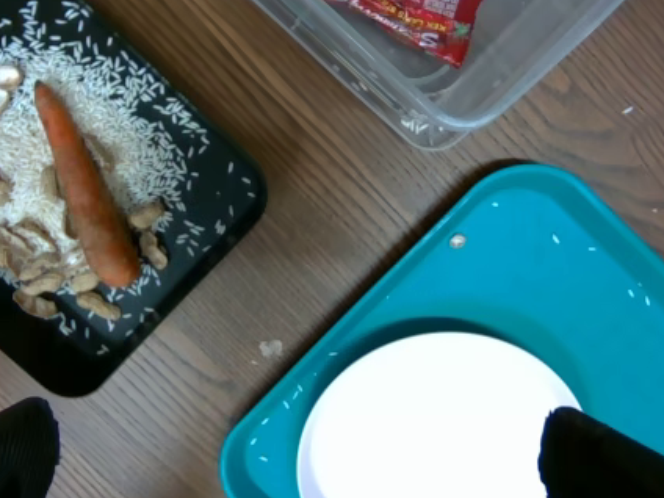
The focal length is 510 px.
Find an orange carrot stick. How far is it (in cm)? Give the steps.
Location: (99, 224)
Edges: (37, 84), (126, 286)
Size in the image = √((126 - 37)² + (286 - 84)²) = 221 px
Actual size ≈ 13.3 cm
Depth = focal length · actual size / size in the image = 510 · 13.3 / 221 = 30.7 cm
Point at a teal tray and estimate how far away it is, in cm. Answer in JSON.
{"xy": [555, 284], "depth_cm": 31.8}
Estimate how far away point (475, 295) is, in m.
0.321
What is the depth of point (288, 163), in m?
0.315
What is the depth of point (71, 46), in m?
0.303
